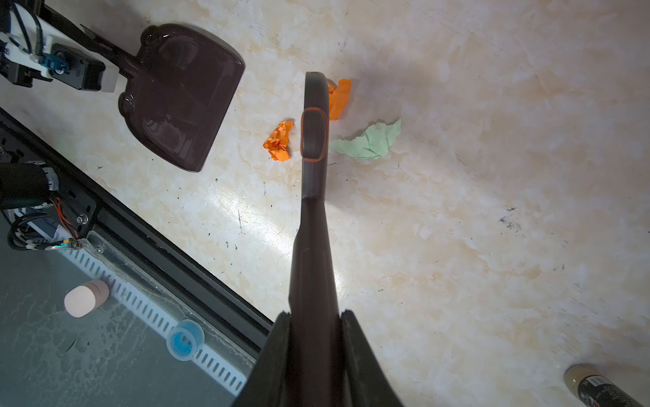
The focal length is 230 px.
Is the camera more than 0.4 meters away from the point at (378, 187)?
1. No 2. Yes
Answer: 1. No
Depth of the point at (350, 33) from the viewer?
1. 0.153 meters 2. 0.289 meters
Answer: 2. 0.289 meters
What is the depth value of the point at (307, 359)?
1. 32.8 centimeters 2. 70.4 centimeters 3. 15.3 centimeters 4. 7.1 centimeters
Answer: 4. 7.1 centimeters
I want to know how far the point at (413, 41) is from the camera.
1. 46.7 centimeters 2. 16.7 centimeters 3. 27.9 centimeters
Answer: 3. 27.9 centimeters
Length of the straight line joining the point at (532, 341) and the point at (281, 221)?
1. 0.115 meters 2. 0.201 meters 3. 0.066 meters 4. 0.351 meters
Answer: 4. 0.351 meters
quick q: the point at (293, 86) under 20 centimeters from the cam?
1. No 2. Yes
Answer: 1. No
